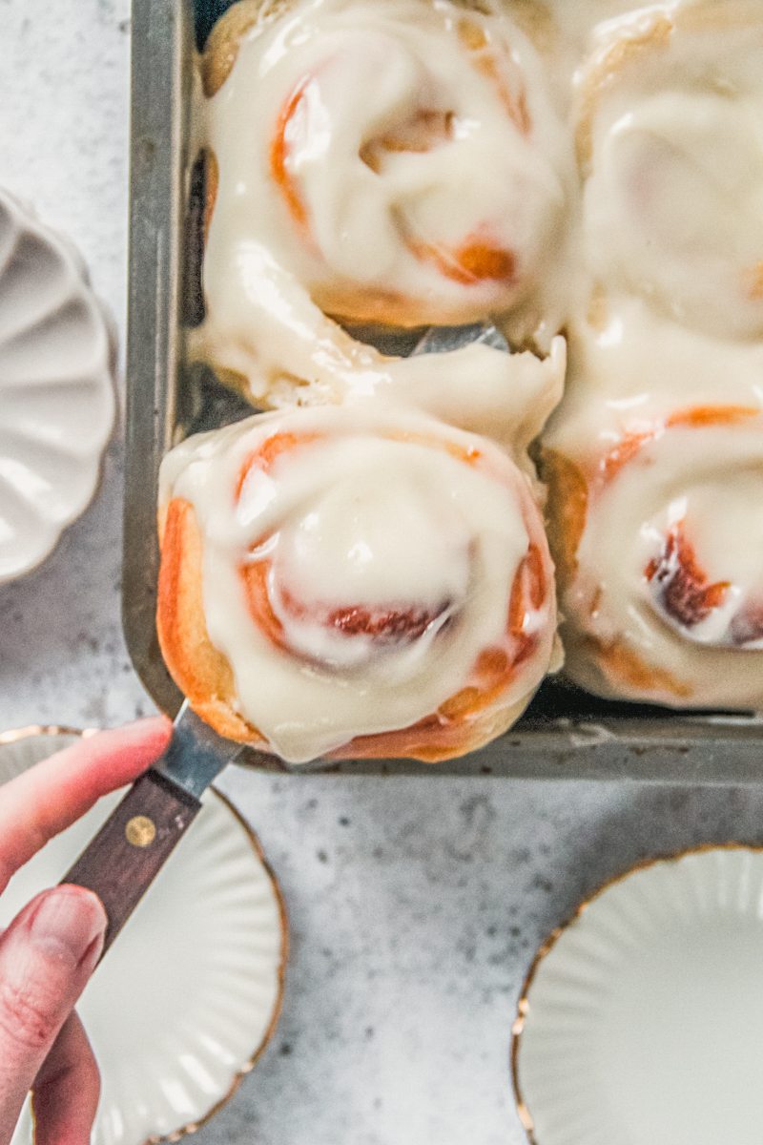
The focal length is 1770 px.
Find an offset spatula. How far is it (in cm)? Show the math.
Pixel: (187, 762)
Endpoints: (104, 950), (480, 322)
Size in the image = √((480 - 104)² + (950 - 322)²) = 732 px
True size ≈ 17.0 cm
Distance from the camera = focal length × true size / size in the image = 1770 × 17.0 / 732 = 41.1 cm
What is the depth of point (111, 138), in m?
0.501
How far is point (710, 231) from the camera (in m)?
0.410
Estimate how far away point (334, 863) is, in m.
0.517
